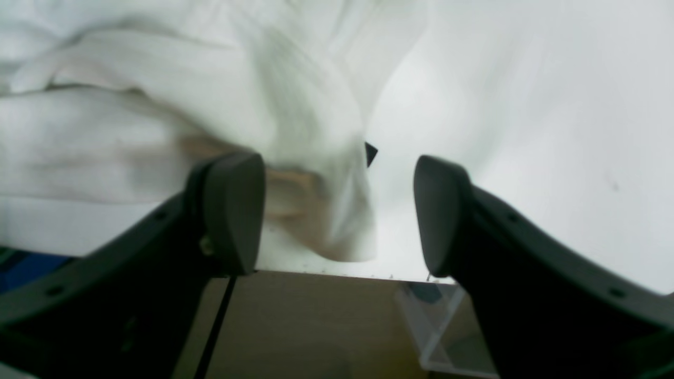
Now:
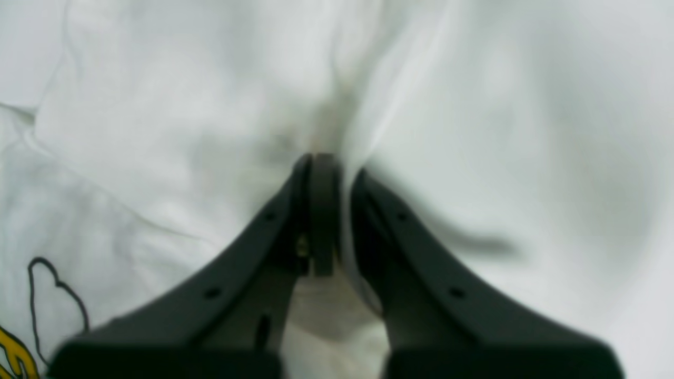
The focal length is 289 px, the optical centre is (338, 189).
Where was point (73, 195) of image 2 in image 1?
out of view
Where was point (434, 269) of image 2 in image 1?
on the gripper
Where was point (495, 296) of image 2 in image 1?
on the gripper
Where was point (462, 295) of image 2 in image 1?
on the gripper
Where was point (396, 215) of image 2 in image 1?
on the gripper
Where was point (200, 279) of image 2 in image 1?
on the gripper
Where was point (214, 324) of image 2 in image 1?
on the gripper
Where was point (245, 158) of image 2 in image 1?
out of view
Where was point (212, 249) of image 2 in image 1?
out of view
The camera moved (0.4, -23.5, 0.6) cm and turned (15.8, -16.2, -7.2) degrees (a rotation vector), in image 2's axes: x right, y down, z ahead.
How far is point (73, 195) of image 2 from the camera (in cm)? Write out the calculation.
Match in image 1: out of view, so can't triangulate
Estimated depth ~ 13.4 cm
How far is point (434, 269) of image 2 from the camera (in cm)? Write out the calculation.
Match in image 1: it moves with the camera, so can't triangulate
Estimated depth ~ 6.4 cm
